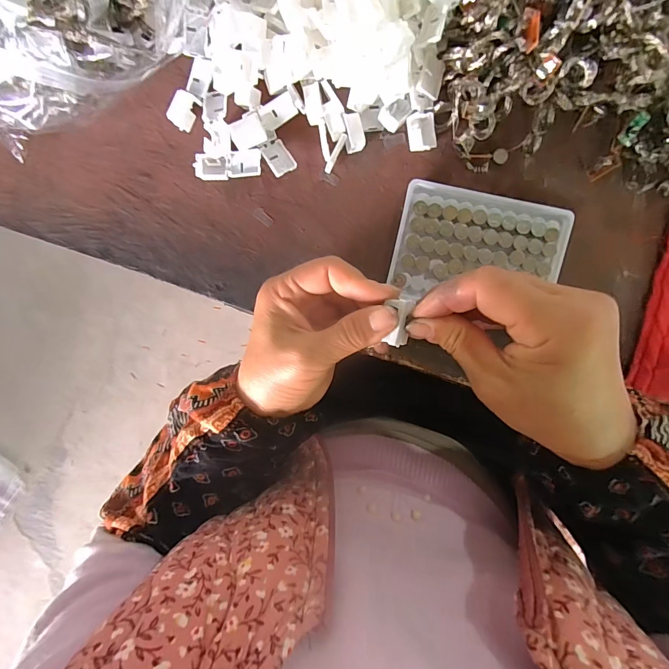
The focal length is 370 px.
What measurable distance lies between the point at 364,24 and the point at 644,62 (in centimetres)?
17.0

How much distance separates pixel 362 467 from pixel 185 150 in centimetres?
31.8

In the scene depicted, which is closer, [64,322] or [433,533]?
[433,533]

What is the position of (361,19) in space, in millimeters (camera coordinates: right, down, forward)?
(17, -208, 239)

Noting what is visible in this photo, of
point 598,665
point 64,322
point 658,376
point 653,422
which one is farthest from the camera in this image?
point 64,322

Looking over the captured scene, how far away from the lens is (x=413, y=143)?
288mm

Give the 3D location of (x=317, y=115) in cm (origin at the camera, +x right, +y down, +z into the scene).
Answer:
(-1.3, -17.2, 28.5)

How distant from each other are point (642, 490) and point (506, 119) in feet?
0.873

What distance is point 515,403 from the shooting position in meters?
0.189

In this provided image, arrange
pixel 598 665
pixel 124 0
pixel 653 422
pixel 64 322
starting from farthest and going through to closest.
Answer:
1. pixel 64 322
2. pixel 124 0
3. pixel 653 422
4. pixel 598 665

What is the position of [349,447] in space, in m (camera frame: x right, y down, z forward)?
(0.014, 0.108, 0.366)

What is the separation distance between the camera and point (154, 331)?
3.453ft

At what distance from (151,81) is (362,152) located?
0.183m

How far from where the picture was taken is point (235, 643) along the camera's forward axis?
174mm

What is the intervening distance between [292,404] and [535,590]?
155 millimetres

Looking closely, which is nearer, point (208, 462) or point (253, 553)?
point (253, 553)

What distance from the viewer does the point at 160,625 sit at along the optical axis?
17.5 centimetres

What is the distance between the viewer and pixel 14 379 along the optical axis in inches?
44.44

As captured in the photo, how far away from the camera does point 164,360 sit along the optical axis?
1.075 m

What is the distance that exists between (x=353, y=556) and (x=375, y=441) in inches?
6.10

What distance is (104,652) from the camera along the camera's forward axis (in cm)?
16.7

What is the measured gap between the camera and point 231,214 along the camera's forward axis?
0.311 m
